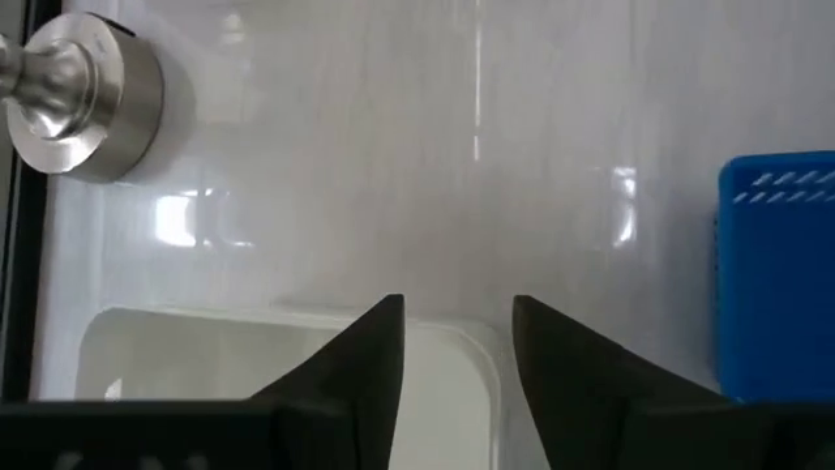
Question: How far in front of the end effector tip, along its axis, is the blue basket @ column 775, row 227?
Answer: 9.6cm

Question: If you want to line up with the blue basket, is it a left or a right move?
Answer: Right

